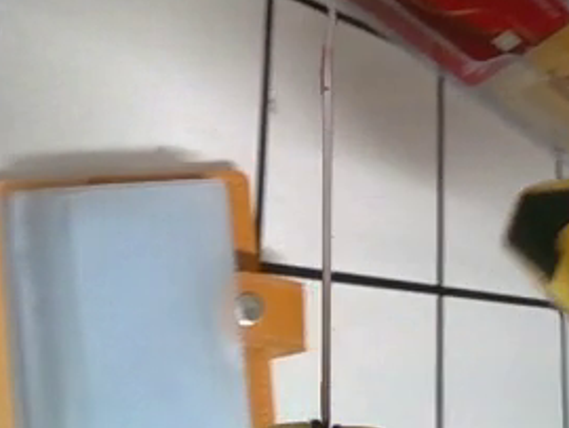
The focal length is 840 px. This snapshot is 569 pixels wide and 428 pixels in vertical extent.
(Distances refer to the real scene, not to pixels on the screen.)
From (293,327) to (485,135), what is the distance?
16.0 cm

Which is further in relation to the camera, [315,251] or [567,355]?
[567,355]

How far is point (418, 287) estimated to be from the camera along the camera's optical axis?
333mm

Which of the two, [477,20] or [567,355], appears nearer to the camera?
[477,20]

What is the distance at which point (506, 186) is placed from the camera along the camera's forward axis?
38.5 centimetres

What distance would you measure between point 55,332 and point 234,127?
0.307 feet

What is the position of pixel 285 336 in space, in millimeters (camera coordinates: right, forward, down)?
(1, 263, 38)

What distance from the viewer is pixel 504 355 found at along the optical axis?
37.0 cm

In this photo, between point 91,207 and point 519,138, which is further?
point 519,138

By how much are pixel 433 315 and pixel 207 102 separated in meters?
0.134

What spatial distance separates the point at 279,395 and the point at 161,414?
0.056 meters

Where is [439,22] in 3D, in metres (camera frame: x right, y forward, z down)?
(0.063, 0.331, -0.078)

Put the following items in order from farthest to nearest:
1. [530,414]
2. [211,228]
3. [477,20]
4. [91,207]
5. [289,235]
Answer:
[530,414], [477,20], [289,235], [211,228], [91,207]

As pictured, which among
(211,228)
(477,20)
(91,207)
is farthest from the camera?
(477,20)

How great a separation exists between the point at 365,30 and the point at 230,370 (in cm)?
14.8

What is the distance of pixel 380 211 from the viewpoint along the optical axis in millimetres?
322

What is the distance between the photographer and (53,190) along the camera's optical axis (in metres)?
0.224

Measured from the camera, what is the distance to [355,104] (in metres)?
0.318

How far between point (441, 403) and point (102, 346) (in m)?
0.164

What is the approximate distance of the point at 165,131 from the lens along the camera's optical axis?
0.844 ft

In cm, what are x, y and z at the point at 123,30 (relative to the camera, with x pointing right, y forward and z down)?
(-4.8, 25.0, -5.5)

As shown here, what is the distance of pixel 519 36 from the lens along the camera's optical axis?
1.131 feet

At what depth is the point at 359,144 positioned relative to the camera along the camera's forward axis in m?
0.318
